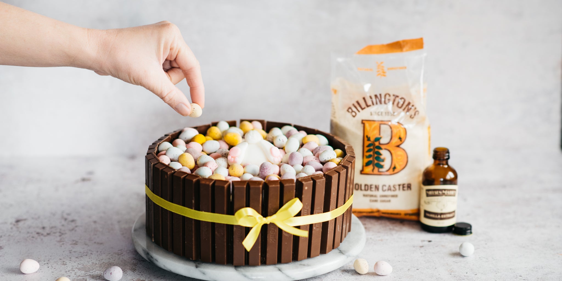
Q: Depth to the yellow ribbon bow, please. Report lengths in inches.
A: 24.7
Q: Is the brown glass bottle at pixel (439, 194) less than 20 inches away from where the picture was taken? Return a boolean.
A: False
Q: what depth is the spot at (532, 18) at
Report lengths in inches.
A: 38.9
Q: camera distance: the spot at (536, 27) less than the spot at (26, 212)? Return a boolean.
A: False
Q: I need to know: is the billington's sugar bag over 50 inches from the camera? Return a boolean.
A: False
